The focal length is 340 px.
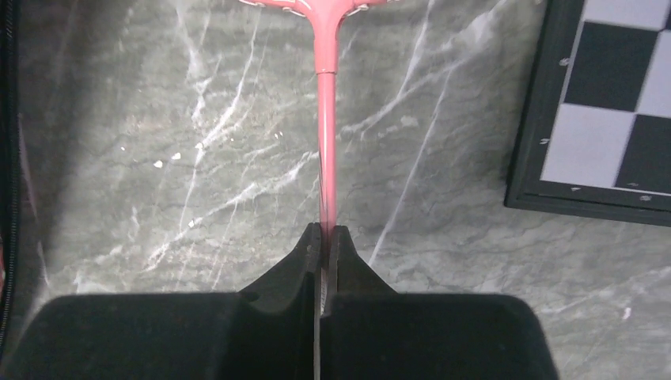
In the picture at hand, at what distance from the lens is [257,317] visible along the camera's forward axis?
0.04m

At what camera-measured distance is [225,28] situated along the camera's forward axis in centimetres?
16.6

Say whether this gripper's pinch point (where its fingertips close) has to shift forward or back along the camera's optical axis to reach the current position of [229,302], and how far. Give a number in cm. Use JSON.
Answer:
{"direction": "back", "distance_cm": 11.6}

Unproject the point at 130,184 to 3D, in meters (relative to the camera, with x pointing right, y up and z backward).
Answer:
(-0.113, 0.002, -0.181)

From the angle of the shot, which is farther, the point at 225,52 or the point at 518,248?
the point at 518,248

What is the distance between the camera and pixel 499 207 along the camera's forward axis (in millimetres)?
188

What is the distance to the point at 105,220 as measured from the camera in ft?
0.61

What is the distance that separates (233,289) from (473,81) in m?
0.17

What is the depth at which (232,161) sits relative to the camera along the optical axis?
180mm

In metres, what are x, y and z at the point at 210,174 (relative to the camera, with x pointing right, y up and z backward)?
(-0.070, 0.007, -0.181)

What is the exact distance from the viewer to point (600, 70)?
0.504 feet

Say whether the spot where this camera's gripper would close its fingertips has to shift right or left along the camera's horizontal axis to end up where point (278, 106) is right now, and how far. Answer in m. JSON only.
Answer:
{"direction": "left", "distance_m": 0.026}

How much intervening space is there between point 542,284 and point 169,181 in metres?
0.22

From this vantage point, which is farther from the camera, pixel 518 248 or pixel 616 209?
pixel 518 248

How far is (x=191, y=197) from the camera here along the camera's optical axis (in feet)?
0.60

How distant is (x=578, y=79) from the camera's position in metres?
0.15

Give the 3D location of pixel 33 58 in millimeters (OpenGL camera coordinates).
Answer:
(-151, 64, -167)

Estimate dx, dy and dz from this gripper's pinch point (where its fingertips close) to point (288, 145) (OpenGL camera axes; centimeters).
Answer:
(-2.2, 4.1, -2.9)

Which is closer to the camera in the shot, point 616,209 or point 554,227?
point 616,209

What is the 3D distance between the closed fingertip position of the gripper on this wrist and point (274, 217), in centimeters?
4.9

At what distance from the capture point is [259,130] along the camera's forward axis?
6.95 inches

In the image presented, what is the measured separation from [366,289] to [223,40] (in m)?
0.14

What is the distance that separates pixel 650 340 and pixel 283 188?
23.9 centimetres

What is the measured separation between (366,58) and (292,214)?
0.09 meters

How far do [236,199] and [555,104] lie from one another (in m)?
0.16
